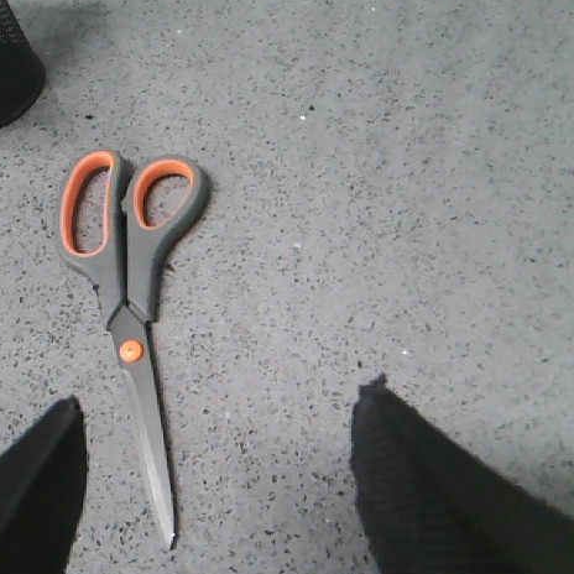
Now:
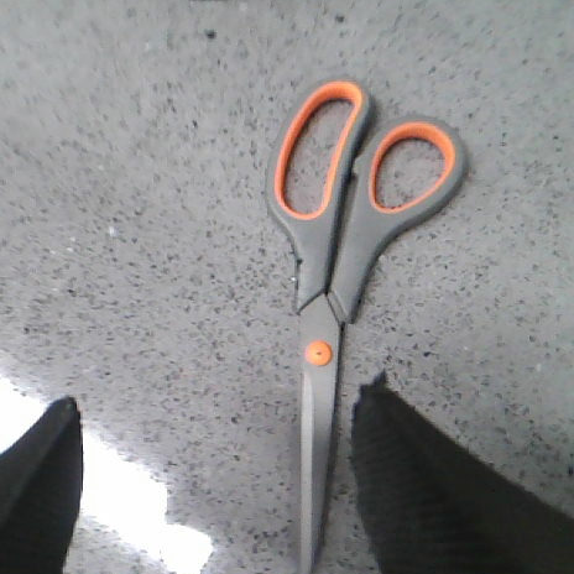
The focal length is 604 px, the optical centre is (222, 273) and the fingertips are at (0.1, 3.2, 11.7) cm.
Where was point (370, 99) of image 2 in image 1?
[123, 159]
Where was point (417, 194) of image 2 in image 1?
[175, 209]
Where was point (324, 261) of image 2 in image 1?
[116, 280]
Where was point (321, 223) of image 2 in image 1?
[106, 253]
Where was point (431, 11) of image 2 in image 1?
[155, 92]
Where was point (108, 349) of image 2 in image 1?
out of view
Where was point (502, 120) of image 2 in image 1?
[227, 144]
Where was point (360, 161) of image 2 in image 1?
[126, 201]
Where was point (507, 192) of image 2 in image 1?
[245, 188]
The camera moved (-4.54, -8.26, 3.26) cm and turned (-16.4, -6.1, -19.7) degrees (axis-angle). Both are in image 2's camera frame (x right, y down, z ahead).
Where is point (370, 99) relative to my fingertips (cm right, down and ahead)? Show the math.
In image 1: (123, 159)
Lens distortion: small
With the camera's turn undone = (123, 159) rotated by (16.4, 6.1, 19.7) degrees = (260, -50)
Shift in y = -50 − 99 = -149 px
Pixels from centre = -50 − 273 = -323 px
Depth = (focal length × move down − pixels from centre × move ahead) / shift = (604 × (-8.26) − (-323) × 3.26) / (-149) = (-4989.04 − (-1052.98)) / (-149) = -3936.06 / (-149) = 26.4 cm
Right of the camera = (x − centre x) × depth / focal length = (370 − 222) × 26.4 / 604 = 6.5 cm
Down from the camera = (y − centre y) × depth / focal length = (99 − 273) × 26.4 / 604 = -7.6 cm
Offset = (right, down, depth) − fingertips = (6.5, -7.6, 26.4) − (0.1, 3.2, 11.7) = (6.4, -10.8, 14.7) cm
If I closed now, would that point be between the fingertips? no
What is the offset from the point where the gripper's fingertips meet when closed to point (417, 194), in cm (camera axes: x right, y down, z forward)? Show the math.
In image 1: (175, 209)
Lens distortion: small
With the camera's turn undone = (175, 209) rotated by (16.4, 6.1, 19.7) degrees = (295, 25)
Shift in y = 25 − 194 = -169 px
Pixels from centre = 25 − 273 = -248 px
Depth = (focal length × move down − pixels from centre × move ahead) / shift = (604 × (-8.26) − (-248) × 3.26) / (-169) = (-4989.04 − (-808.48)) / (-169) = -4180.56 / (-169) = 24.7 cm
Right of the camera = (x − centre x) × depth / focal length = (417 − 222) × 24.7 / 604 = 8.0 cm
Down from the camera = (y − centre y) × depth / focal length = (194 − 273) × 24.7 / 604 = -3.2 cm
Offset = (right, down, depth) − fingertips = (8.0, -3.2, 24.7) − (0.1, 3.2, 11.7) = (7.9, -6.4, 13.0) cm
If I closed now, would that point be between the fingertips? no
